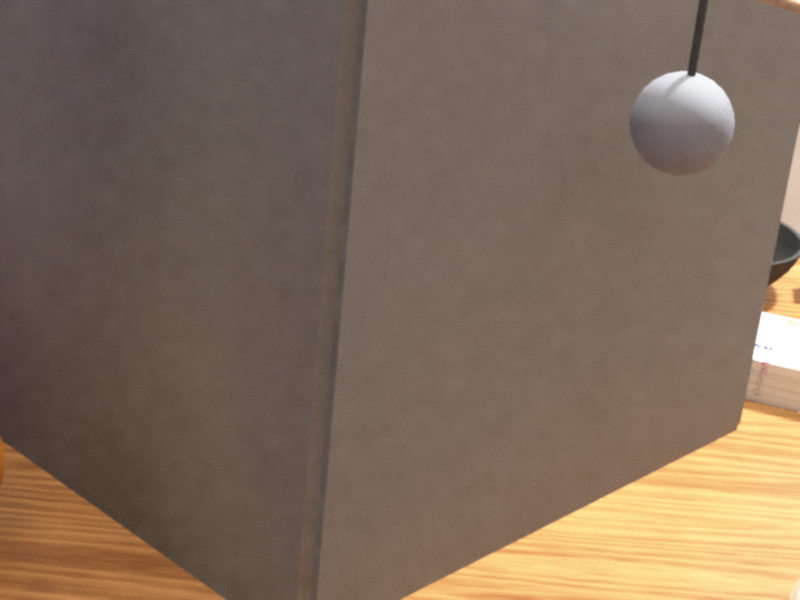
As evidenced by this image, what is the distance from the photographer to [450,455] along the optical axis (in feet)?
2.473

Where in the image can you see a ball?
(682, 123)

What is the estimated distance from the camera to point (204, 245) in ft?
2.306

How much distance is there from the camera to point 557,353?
2.584 feet

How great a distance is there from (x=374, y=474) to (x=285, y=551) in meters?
0.050

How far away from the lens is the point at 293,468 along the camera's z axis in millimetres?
696

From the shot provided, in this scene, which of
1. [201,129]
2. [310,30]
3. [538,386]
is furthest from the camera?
[538,386]

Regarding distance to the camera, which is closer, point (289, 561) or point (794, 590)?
point (289, 561)

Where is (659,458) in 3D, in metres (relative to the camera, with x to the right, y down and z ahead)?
(0.139, 0.085, 0.896)

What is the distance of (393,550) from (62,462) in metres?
0.184

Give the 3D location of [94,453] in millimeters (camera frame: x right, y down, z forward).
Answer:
(-146, 74, 803)

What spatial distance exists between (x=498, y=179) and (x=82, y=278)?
20.4 cm

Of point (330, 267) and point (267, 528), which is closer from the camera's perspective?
point (330, 267)

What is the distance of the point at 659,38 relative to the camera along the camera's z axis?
29.77 inches

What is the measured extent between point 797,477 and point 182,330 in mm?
366

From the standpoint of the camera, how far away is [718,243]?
33.85 inches

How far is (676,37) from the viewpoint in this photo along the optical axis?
766mm

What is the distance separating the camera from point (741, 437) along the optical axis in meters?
0.942
